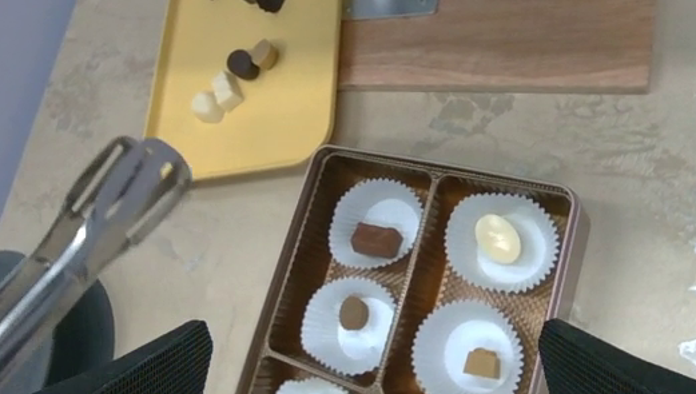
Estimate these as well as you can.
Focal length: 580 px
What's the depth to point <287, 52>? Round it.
Around 55 centimeters
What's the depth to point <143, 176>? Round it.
Around 33 centimeters
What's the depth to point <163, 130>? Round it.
Around 60 centimeters
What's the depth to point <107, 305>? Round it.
Around 59 centimeters
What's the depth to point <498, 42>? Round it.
Around 45 centimeters
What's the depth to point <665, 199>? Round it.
Around 37 centimeters
